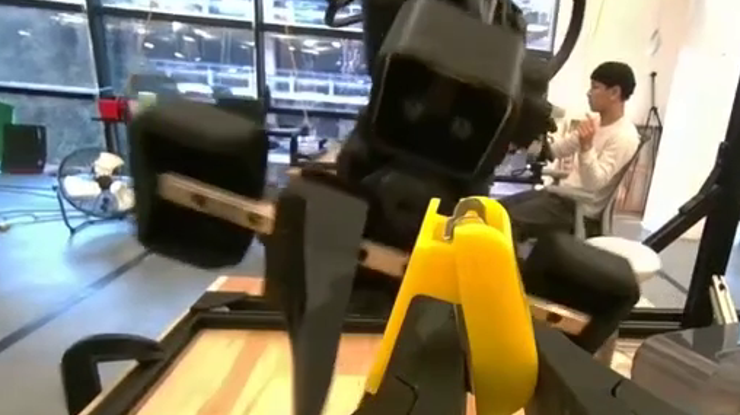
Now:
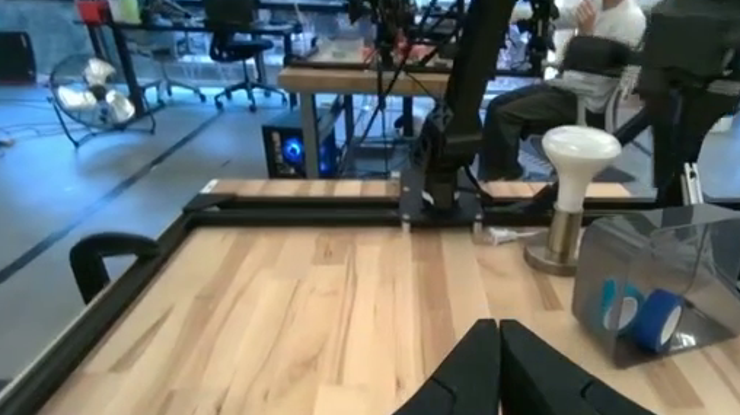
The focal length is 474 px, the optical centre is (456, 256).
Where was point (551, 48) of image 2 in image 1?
[549, 158]
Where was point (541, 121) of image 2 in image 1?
[539, 225]
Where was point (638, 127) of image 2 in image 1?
[666, 239]
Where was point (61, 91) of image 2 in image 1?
[68, 180]
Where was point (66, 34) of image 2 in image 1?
[79, 129]
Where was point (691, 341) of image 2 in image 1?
out of view
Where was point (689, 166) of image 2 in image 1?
[718, 279]
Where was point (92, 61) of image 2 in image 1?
[103, 154]
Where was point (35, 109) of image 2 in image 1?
[37, 197]
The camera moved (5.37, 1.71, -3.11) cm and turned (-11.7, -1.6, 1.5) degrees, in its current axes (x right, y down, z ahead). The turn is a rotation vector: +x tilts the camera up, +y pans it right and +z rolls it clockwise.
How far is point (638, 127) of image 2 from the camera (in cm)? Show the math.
Match in image 1: (666, 239)
Lens distortion: small
With the camera's turn undone = (666, 239) rotated by (11.7, 1.6, -1.5) degrees = (687, 133)
Disparity in x = 687 - 638 = 49 px
Pixels from centre = 687 - 456 = 231 px
Depth = (focal length * move right - pixels from centre * move ahead) / disparity = (474 * 5.37 - 231 * (-3.11)) / 49 = (2545.38 - (-718.41)) / 49 = 3263.79 / 49 = 66.6 cm
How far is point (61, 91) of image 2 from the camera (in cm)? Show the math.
Match in image 1: (68, 180)
Lens distortion: small
With the camera's turn undone = (68, 180) rotated by (11.7, 1.6, -1.5) degrees = (67, 90)
Disparity in x = 67 - 61 = 6 px, too small to triangulate
Depth by eye ~ 345.8 cm
